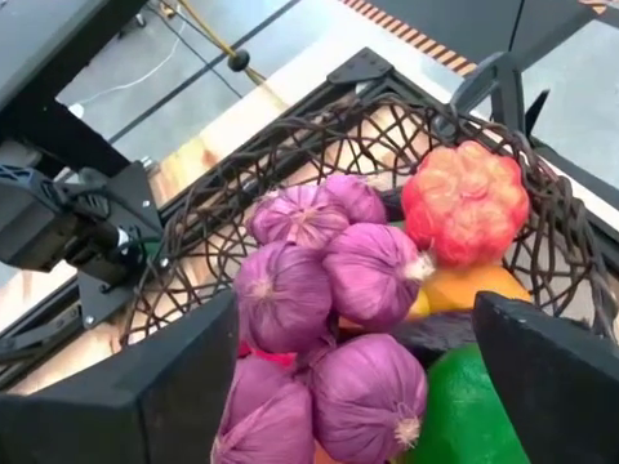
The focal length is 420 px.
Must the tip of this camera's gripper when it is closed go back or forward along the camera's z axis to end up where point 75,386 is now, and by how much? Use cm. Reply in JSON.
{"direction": "back", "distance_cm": 4.8}

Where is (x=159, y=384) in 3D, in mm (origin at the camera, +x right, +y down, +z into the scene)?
(-23, 23, 64)

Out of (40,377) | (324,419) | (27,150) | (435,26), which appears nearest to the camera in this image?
(324,419)

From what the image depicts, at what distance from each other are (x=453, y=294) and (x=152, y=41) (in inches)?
119.58

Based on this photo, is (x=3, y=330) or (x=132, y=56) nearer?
(x=3, y=330)

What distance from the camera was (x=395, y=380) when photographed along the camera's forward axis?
0.532 feet

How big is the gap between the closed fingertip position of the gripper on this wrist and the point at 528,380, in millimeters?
42

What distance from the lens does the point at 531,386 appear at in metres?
0.080

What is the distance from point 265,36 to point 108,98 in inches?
42.62

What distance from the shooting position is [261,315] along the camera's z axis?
19.4 cm

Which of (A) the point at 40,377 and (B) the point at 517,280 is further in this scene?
(A) the point at 40,377

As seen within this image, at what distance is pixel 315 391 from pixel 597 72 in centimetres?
153.6

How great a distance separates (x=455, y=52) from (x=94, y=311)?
5.040 feet

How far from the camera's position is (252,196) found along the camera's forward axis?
0.475 meters

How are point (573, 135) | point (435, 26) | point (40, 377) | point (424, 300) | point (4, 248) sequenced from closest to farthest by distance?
point (424, 300) < point (4, 248) < point (40, 377) < point (573, 135) < point (435, 26)

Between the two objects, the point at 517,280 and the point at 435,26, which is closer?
the point at 517,280

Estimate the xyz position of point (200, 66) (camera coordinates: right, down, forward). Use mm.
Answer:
(-602, -918, 2334)

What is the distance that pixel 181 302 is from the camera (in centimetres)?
45.2

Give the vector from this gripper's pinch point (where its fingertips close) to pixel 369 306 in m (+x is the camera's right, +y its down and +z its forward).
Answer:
(0.015, 0.016, 0.091)

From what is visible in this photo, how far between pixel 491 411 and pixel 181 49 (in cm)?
278.0

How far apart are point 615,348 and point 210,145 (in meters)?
0.533

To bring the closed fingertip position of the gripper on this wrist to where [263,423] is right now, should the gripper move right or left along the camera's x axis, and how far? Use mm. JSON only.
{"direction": "left", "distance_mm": 31}

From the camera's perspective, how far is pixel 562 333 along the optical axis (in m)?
0.077

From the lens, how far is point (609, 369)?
0.207 feet

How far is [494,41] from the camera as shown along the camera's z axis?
1491mm

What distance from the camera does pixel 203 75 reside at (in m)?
2.289

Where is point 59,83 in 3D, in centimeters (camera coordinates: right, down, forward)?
(-37.9, -22.6, 64.4)
